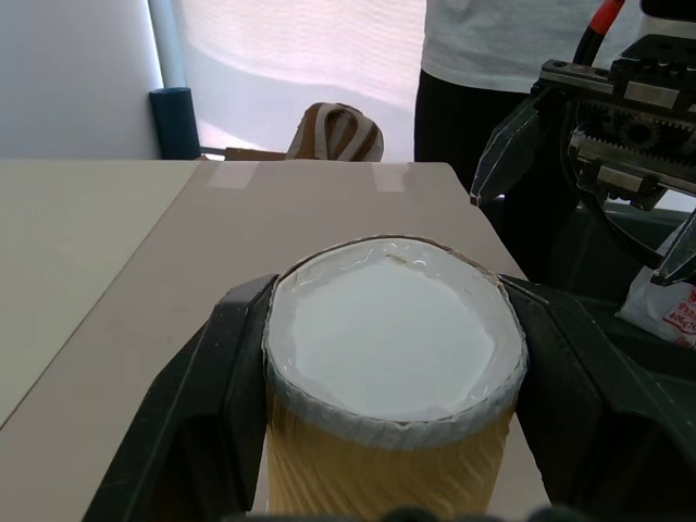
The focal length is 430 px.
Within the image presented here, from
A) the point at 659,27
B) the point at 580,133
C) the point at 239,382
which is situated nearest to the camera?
the point at 239,382

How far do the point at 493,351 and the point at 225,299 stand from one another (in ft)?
0.168

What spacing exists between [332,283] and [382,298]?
11mm

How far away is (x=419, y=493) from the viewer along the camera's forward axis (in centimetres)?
7.1

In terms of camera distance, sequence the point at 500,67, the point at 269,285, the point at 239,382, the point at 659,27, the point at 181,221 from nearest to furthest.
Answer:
1. the point at 239,382
2. the point at 269,285
3. the point at 659,27
4. the point at 181,221
5. the point at 500,67

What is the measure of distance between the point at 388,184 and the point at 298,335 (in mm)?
562

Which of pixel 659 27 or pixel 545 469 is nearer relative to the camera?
pixel 545 469

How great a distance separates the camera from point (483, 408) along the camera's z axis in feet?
0.224

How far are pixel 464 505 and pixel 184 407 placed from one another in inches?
2.11

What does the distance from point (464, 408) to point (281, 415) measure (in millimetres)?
31

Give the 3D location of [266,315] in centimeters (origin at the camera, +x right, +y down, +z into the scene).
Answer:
(-1.7, 1.0, 8.6)

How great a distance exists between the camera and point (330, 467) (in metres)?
0.072

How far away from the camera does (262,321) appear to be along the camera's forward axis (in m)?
0.083

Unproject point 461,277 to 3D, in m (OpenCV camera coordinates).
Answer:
(0.024, 0.003, 0.093)

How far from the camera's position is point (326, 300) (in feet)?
0.292

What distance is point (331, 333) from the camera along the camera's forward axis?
82 millimetres

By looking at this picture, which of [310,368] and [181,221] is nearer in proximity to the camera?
[310,368]

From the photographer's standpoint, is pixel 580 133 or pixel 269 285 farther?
pixel 580 133

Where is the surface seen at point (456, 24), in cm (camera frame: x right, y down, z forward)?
(16.8, -38.2, 67.5)

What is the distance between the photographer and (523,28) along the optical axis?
2.054 ft

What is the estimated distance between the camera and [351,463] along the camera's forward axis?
70 millimetres

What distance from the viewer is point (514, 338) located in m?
0.079
